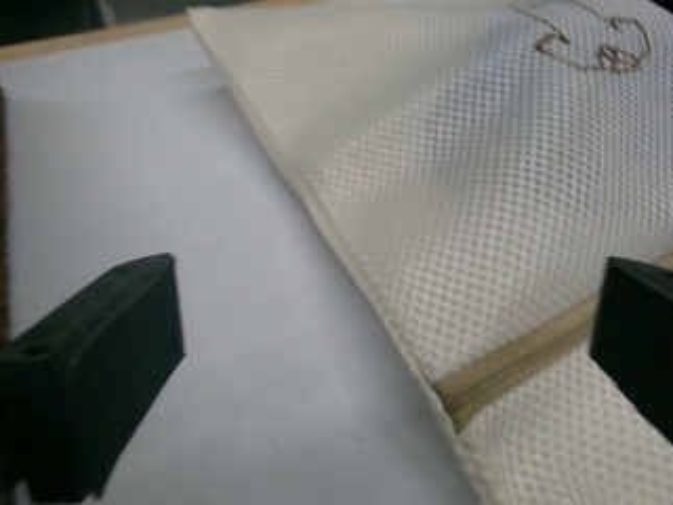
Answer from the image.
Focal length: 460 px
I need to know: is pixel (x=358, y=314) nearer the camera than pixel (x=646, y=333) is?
No
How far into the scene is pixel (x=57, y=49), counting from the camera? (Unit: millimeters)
Approximately 381 mm.
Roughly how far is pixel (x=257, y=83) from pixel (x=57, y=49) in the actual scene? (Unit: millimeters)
Somewhere around 223 mm.
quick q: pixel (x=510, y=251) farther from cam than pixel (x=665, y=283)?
Yes
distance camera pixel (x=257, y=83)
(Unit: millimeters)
276 mm or so.
